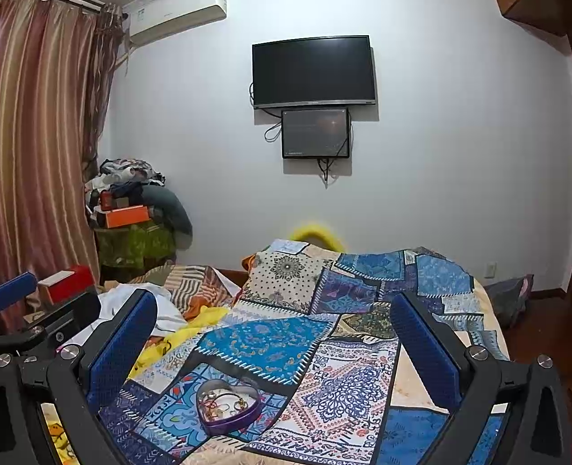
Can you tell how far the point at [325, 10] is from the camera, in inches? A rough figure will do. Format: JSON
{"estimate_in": 53}
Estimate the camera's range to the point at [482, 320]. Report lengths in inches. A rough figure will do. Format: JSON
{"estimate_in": 24}
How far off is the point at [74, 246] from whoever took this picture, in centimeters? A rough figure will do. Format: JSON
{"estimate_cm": 148}
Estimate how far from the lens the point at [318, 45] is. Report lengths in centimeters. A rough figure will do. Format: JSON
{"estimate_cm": 136}
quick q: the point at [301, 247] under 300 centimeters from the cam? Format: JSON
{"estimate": true}
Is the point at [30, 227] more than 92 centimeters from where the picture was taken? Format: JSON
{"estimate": true}
